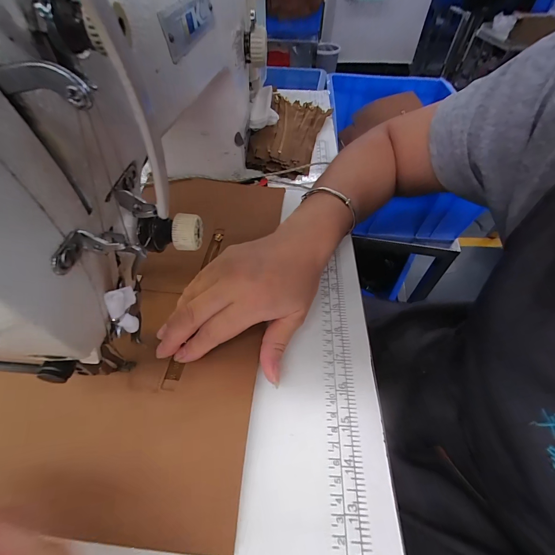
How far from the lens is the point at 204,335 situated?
0.217 metres

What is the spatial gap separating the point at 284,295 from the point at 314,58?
2.433 metres

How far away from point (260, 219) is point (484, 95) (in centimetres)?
25.0

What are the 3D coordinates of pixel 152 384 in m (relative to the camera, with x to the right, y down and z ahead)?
(-0.098, 0.084, 0.225)

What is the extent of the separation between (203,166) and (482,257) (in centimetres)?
134.6

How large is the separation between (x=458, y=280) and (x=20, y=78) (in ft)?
4.989

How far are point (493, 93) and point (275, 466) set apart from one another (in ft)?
1.144

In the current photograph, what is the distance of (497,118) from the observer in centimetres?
24.5

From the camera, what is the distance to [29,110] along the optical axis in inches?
3.59

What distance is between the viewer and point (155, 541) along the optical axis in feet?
0.548

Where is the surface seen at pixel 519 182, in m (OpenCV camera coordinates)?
(0.210, -0.082, 0.250)

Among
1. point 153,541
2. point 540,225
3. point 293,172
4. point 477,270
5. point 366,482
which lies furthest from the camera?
point 477,270

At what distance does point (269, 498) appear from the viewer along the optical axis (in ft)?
0.619

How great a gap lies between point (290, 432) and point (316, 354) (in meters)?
0.066

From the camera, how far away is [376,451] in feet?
0.674

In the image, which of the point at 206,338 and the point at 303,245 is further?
the point at 303,245

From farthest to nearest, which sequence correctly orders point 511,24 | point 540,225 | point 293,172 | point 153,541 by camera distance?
point 511,24 → point 293,172 → point 540,225 → point 153,541

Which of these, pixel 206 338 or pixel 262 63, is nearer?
pixel 206 338

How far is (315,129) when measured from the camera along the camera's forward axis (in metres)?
0.483

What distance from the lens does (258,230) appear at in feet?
1.164

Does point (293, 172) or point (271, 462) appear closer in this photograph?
point (271, 462)

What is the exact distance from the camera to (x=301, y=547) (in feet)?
0.570

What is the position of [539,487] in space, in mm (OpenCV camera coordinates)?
(173, 138, 189)
